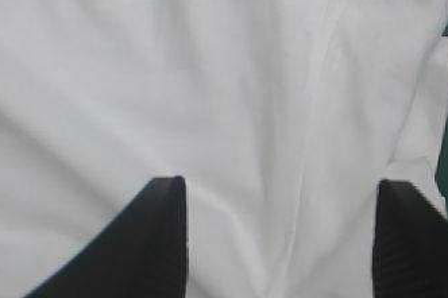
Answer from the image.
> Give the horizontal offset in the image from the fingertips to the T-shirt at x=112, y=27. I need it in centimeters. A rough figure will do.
9 centimeters left
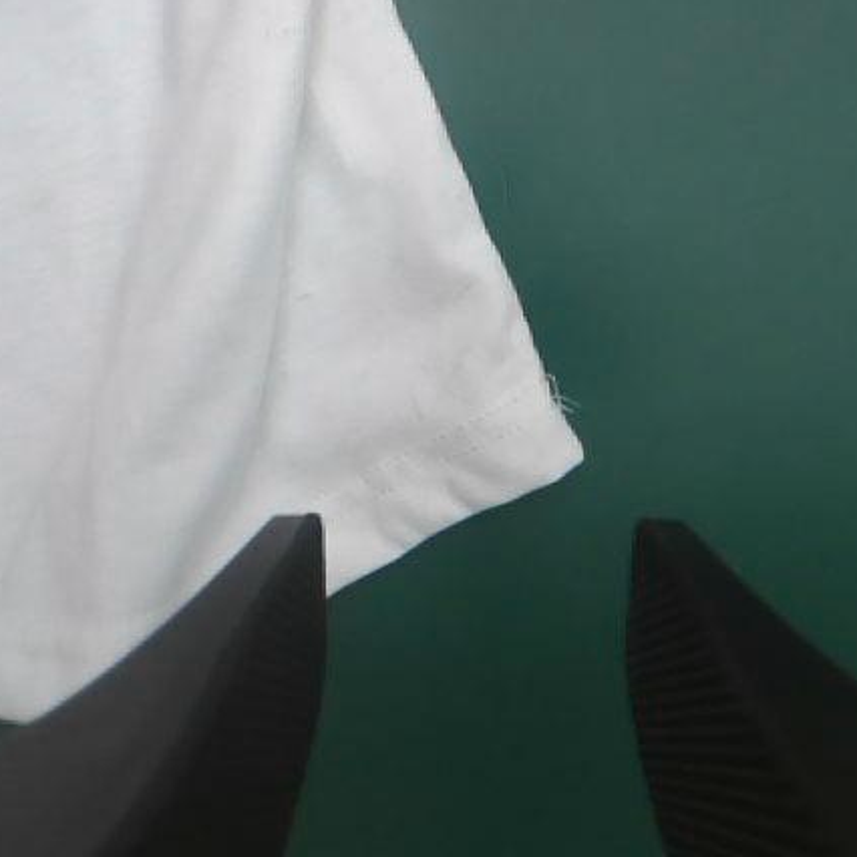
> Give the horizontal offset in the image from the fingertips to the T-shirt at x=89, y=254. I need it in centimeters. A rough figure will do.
9 centimeters left
